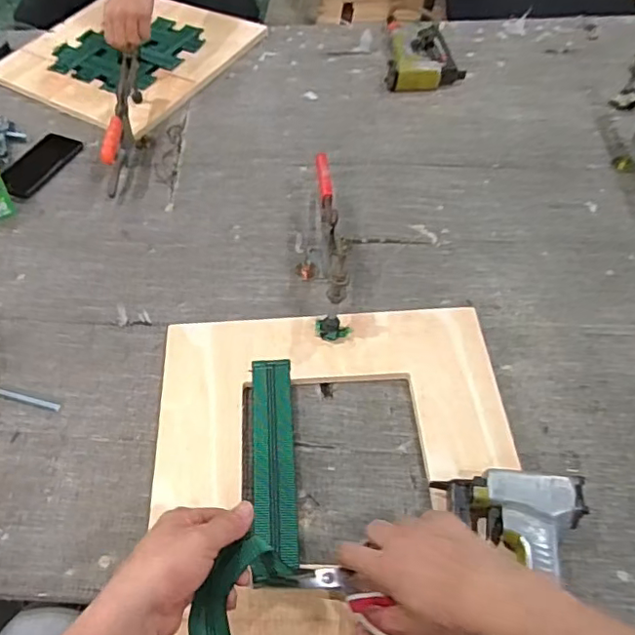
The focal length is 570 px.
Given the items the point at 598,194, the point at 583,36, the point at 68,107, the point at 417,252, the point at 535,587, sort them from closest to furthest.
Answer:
the point at 535,587 → the point at 417,252 → the point at 598,194 → the point at 68,107 → the point at 583,36

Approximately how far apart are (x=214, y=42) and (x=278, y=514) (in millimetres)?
1025

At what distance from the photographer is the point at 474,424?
2.177 feet

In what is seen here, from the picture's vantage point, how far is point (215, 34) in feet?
4.114

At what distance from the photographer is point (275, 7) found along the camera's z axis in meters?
2.538

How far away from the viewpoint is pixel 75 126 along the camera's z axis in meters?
1.057

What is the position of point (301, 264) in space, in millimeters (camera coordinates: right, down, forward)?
(-27, -70, 839)

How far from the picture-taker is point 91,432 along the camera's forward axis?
64.4 cm

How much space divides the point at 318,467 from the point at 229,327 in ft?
0.722

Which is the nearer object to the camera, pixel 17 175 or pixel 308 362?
pixel 308 362

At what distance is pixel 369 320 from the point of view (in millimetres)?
764

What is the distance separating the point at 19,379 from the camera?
68.8cm

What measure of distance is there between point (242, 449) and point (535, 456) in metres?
0.327

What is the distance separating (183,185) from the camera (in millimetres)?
959

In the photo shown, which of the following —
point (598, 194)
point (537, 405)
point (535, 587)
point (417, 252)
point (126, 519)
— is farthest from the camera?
point (598, 194)

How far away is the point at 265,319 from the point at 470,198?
1.306 feet

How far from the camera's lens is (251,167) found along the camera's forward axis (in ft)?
3.254

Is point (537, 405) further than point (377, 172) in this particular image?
No

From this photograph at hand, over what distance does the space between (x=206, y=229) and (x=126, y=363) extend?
0.890ft

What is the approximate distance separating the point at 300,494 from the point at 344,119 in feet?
2.354

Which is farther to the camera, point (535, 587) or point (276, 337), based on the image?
point (276, 337)

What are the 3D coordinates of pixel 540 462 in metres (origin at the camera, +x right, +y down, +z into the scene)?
(0.243, 0.165, 0.648)

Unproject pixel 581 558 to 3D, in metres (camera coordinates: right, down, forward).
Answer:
(0.267, 0.250, 0.592)
